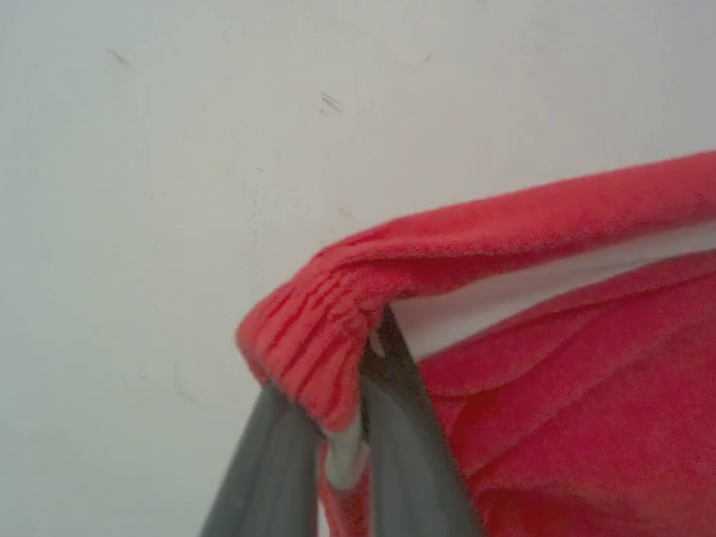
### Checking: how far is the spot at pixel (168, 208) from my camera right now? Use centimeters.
It's 31.8 centimeters away.

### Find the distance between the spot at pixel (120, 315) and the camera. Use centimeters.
Roughly 33.6 centimeters.

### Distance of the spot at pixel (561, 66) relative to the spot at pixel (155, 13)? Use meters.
Around 0.259 meters, point to point.

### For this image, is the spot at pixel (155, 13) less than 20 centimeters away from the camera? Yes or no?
No

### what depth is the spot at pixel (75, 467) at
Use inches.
Maybe 14.8 inches.

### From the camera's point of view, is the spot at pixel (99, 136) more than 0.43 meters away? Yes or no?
No

